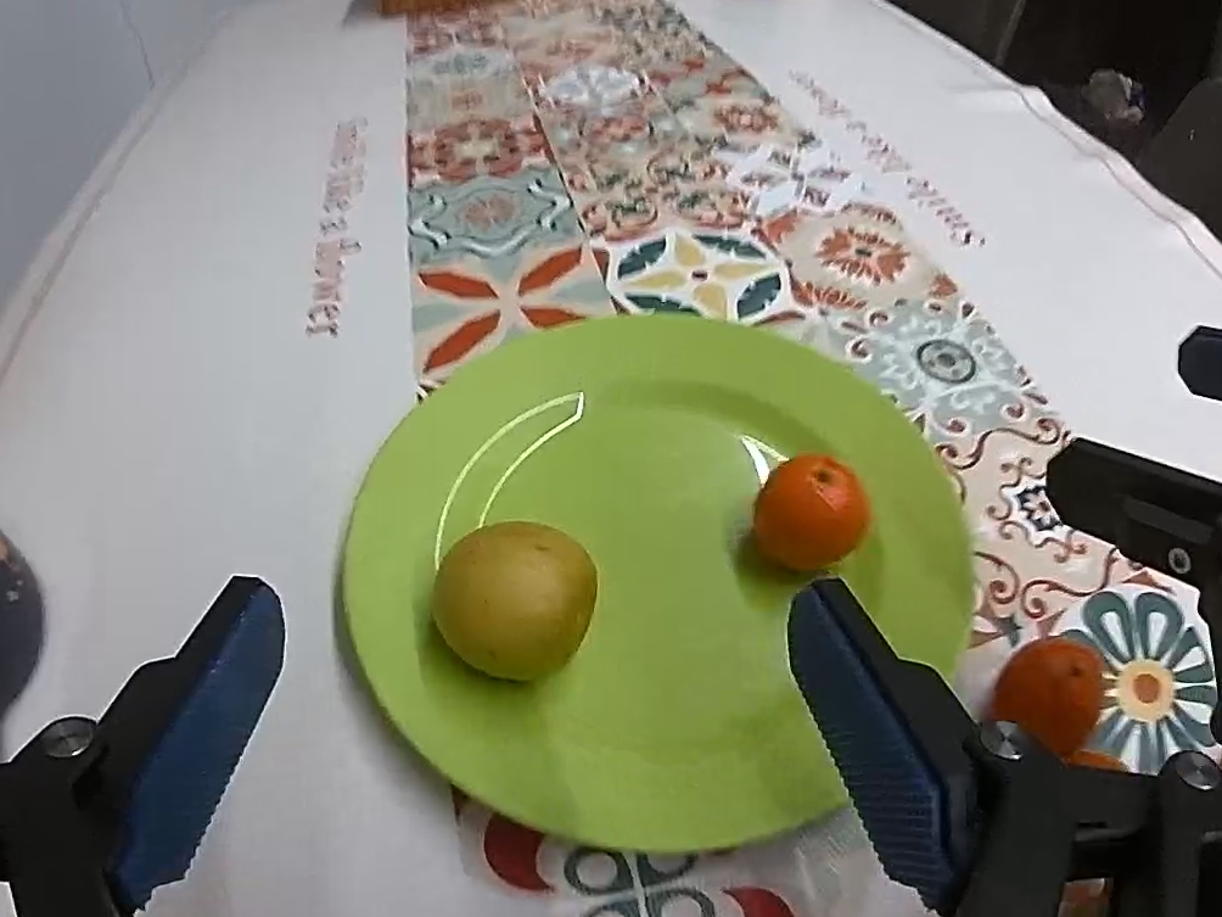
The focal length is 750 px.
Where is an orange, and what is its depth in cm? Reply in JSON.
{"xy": [811, 508], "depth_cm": 22.9}
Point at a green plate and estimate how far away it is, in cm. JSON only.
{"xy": [635, 436], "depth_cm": 29.6}
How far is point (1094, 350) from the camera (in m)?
0.320
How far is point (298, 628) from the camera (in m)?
0.252
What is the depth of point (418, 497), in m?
0.269
